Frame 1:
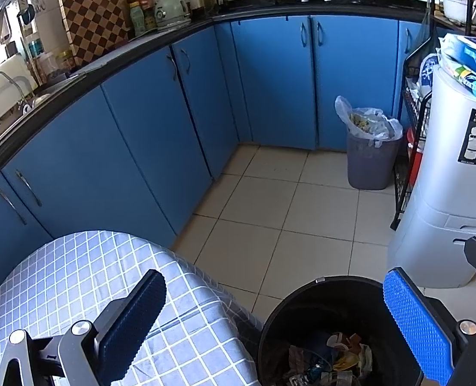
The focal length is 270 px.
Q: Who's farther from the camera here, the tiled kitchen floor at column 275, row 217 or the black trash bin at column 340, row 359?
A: The tiled kitchen floor
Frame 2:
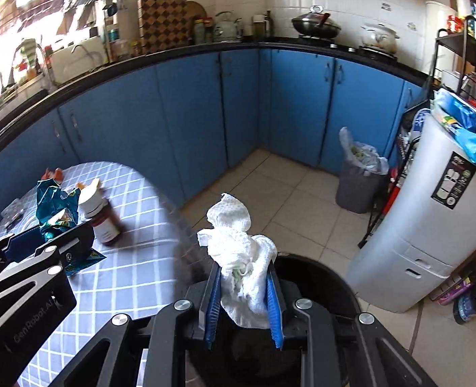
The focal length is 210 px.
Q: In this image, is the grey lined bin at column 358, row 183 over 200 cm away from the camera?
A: Nope
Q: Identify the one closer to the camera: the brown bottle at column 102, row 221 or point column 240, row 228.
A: Point column 240, row 228
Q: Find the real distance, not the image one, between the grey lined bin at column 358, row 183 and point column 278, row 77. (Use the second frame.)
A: 74.2 cm
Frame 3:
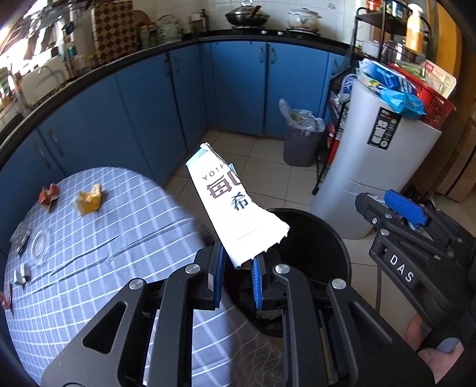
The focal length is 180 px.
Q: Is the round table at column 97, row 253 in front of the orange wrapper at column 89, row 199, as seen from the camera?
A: Yep
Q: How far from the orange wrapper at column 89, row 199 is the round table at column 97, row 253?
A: 9.7 cm
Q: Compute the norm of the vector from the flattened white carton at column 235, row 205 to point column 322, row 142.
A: 115.7 cm
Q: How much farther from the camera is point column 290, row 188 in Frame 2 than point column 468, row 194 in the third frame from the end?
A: 72.6 cm
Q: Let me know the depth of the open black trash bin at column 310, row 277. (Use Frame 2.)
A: 27.2 cm
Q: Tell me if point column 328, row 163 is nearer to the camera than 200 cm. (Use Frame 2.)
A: Yep
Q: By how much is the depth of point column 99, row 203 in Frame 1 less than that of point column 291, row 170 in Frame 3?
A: 43.3 cm
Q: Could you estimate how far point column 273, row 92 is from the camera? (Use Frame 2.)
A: 115.2 cm
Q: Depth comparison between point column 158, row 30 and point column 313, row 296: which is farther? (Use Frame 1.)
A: Point column 158, row 30
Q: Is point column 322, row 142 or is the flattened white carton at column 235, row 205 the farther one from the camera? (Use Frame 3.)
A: Point column 322, row 142
